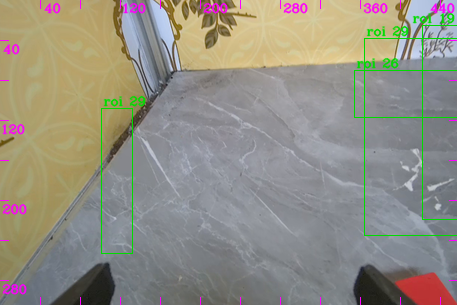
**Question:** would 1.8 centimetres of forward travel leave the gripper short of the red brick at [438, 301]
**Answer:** Yes.

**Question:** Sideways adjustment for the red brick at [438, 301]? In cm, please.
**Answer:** 13.4 centimetres right.

